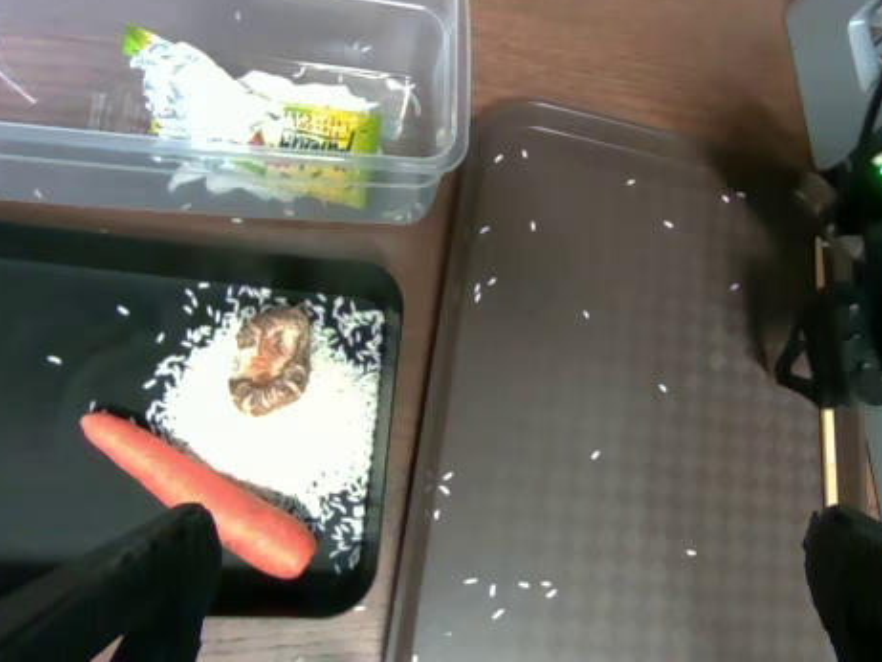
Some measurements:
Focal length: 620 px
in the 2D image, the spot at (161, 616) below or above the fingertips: Below
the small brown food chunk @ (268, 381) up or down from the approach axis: Down
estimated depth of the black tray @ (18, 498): 31 centimetres
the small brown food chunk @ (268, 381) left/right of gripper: Left
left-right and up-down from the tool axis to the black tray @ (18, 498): 26 centimetres left, 15 centimetres down
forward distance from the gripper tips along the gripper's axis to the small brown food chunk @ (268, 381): 21 centimetres
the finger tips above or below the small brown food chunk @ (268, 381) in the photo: Below
